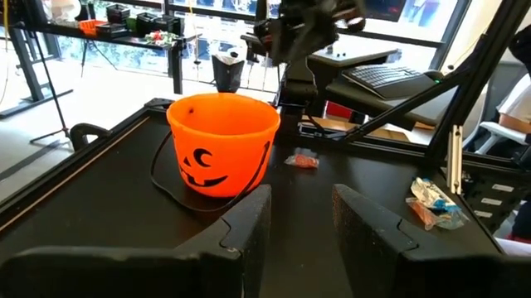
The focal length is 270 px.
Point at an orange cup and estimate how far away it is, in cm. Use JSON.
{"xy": [224, 123], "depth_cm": 51.7}
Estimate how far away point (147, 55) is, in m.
3.399
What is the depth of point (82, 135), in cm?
53.9
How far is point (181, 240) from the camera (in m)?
0.373
